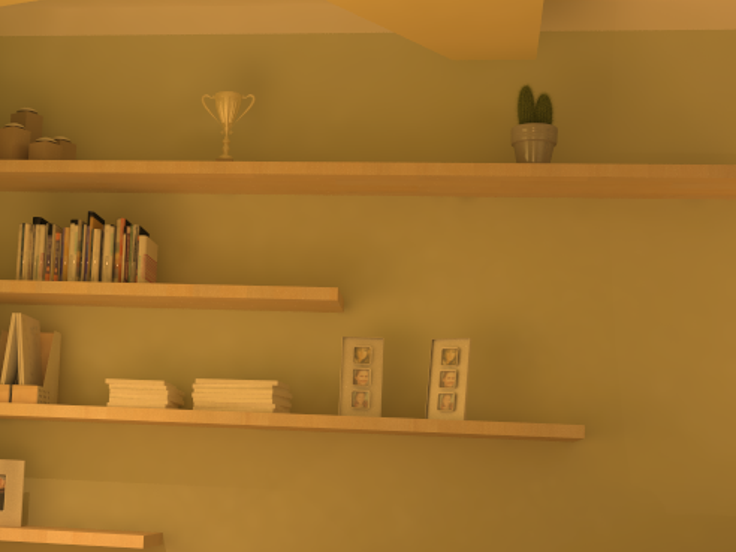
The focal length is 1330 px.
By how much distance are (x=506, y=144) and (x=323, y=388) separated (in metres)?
1.01

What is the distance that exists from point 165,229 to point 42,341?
22.5 inches

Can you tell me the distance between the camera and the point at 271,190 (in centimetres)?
448

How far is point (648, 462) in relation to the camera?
4.33m

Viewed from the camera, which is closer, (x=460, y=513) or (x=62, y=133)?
(x=460, y=513)

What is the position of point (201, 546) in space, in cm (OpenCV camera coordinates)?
(-55, 90, 435)

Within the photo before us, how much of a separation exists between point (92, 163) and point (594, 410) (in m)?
1.81

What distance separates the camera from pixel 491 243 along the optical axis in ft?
14.7

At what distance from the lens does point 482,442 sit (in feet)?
14.3

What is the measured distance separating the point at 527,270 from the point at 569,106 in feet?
1.84

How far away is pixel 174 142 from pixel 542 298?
1.35 meters

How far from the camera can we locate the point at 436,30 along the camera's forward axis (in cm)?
414

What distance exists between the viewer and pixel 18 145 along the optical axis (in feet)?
14.3

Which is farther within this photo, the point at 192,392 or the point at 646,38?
the point at 646,38

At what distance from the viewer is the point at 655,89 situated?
4525 mm

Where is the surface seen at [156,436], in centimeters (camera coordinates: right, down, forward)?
(-71, 54, 442)

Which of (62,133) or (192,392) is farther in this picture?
(62,133)

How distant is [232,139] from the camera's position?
457cm

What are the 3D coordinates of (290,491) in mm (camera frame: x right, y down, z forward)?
(-254, 714, 4369)

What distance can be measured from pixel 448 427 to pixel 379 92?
3.96 feet

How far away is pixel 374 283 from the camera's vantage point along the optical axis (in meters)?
4.47
